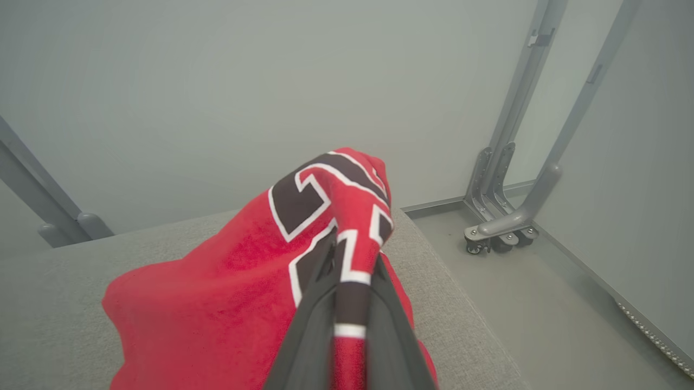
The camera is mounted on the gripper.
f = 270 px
Question: Between the surface at column 225, row 128 and the surface at column 138, row 256, how far is it, in centimetres?
Answer: The direct distance between the surface at column 138, row 256 and the surface at column 225, row 128 works out to 28.9 cm.

Question: How far away from the viewer does the surface at column 112, row 32 sit, in centimetres?
Answer: The camera is separated from the surface at column 112, row 32 by 36.9 cm.

Question: Who's farther from the camera here, the surface at column 300, row 47 or the surface at column 138, row 256?
Answer: In terms of distance to the camera, between the surface at column 300, row 47 and the surface at column 138, row 256 the larger belongs to the surface at column 300, row 47.

Question: How far into the scene is the surface at column 164, row 41, counting from the camera, in centimetres?
Answer: The surface at column 164, row 41 is at a depth of 39.2 cm.

Question: What is the distance between the camera and the surface at column 191, row 37, in centimetres?
Answer: The range from the camera to the surface at column 191, row 37 is 39.7 cm.

